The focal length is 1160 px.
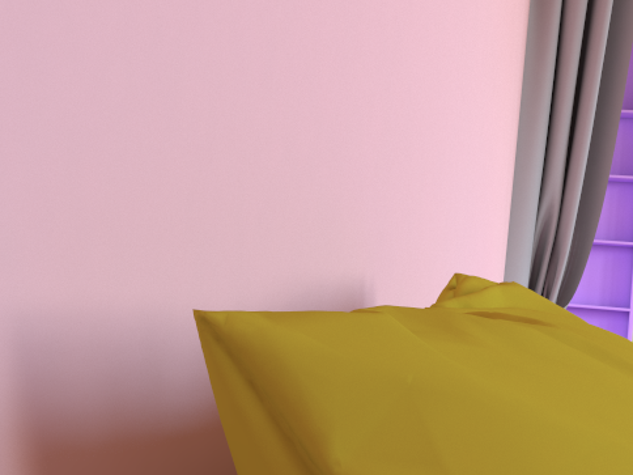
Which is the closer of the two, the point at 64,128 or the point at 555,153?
the point at 64,128

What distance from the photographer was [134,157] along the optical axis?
82 cm

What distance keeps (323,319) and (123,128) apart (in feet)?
0.79

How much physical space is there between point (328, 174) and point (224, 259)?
1.22ft

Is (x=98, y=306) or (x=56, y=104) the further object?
(x=98, y=306)

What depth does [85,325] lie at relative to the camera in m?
0.76

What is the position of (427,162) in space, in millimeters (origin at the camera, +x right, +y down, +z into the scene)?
(196, -132, 2060)

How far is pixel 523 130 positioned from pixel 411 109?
203cm

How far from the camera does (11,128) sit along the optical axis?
65cm

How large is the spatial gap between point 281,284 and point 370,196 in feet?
1.42

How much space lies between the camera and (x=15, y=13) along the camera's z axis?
65cm

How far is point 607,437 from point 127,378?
1.12ft

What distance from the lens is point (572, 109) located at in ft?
12.6

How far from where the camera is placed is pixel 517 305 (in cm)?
121

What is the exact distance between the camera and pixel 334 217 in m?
1.41

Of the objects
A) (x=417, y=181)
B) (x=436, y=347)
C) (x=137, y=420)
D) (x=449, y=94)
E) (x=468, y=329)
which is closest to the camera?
(x=436, y=347)

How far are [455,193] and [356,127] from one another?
1.00m

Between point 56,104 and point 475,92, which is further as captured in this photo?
point 475,92

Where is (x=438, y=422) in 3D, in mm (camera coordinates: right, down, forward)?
(68, 103, 642)

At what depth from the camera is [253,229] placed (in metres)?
1.10

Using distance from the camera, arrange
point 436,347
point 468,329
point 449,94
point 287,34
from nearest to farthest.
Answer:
point 436,347
point 468,329
point 287,34
point 449,94

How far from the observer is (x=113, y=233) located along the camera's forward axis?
0.79 metres

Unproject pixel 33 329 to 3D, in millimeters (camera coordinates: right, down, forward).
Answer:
(-168, 55, 693)
